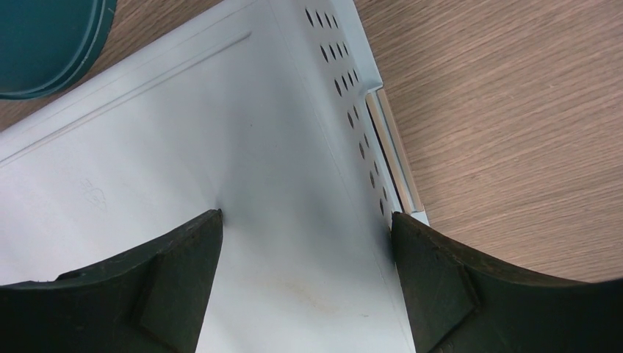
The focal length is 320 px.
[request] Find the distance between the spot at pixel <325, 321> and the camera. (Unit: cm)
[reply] Roughly 15.0 cm
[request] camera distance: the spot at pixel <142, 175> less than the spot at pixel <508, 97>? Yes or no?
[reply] Yes
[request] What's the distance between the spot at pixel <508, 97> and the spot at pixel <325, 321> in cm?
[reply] Roughly 15.3 cm
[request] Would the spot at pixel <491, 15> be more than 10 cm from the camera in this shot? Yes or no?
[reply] Yes
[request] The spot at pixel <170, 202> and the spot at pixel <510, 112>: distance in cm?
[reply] Roughly 18.5 cm
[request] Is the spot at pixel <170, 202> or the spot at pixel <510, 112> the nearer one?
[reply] The spot at pixel <170, 202>
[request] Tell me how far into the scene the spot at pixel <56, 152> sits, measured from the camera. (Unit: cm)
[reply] Roughly 15.2 cm
